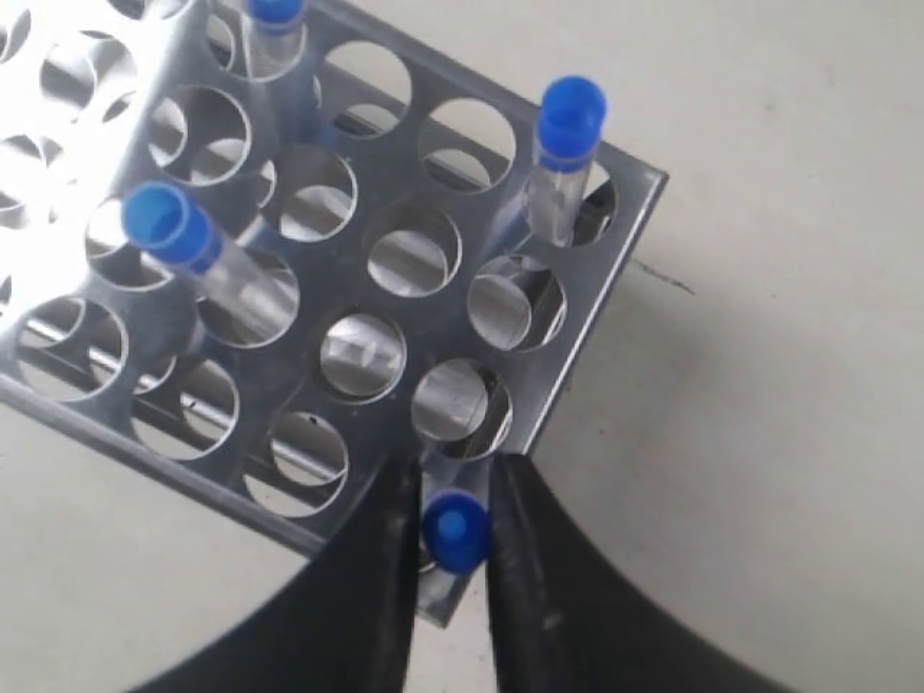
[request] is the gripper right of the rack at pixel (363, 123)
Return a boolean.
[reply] true
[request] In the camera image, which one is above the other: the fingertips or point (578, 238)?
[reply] point (578, 238)
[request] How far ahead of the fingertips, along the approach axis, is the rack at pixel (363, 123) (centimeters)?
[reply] 6.7
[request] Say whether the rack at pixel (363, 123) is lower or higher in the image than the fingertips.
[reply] higher
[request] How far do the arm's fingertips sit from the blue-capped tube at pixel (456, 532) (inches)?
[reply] 0.4
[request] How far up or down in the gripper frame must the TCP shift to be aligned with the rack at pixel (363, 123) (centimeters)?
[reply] 5.6 up
